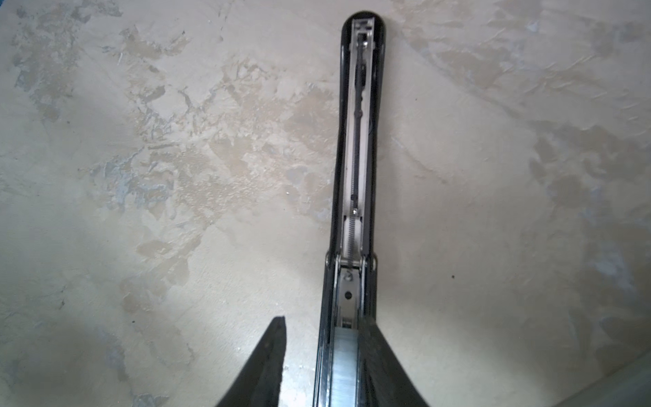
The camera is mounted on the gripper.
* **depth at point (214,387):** 0.151m
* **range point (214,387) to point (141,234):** 0.115m
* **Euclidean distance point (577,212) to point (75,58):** 0.407m
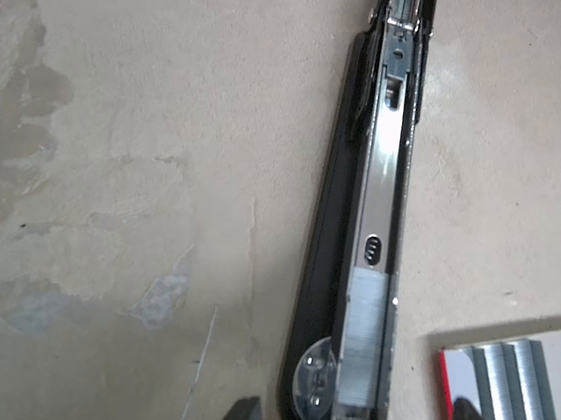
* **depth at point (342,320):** 0.127m
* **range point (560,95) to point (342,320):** 0.154m
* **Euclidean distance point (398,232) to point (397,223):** 0.003m
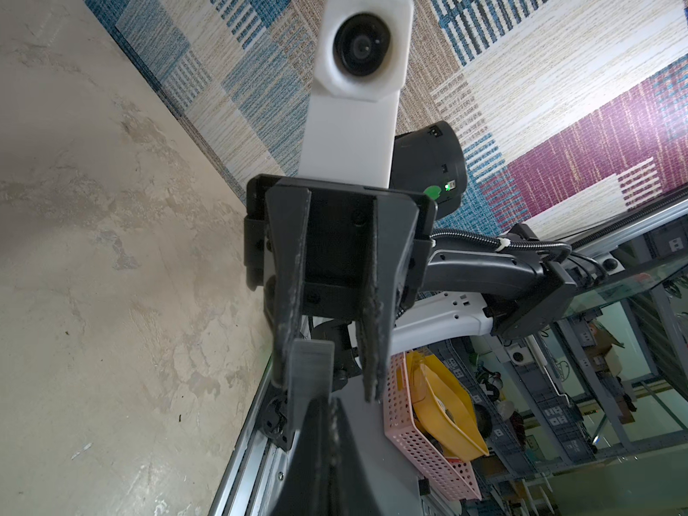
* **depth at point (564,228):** 0.677m
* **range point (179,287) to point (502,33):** 0.675m
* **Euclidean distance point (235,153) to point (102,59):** 0.269m
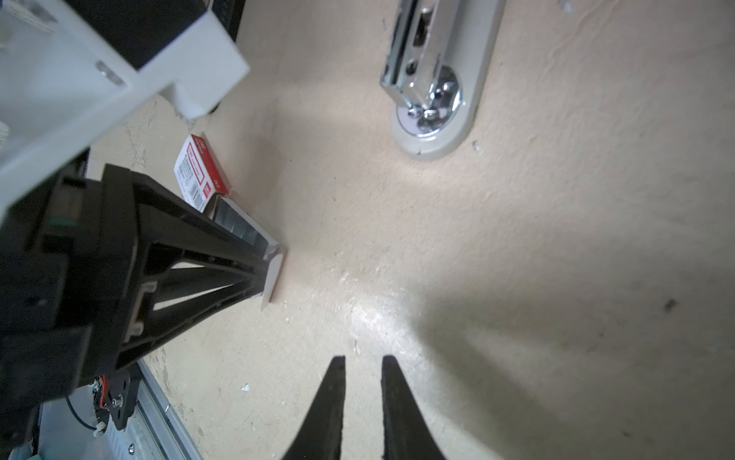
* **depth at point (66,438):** 0.423m
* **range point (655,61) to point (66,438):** 0.770m
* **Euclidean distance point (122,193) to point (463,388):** 0.157m
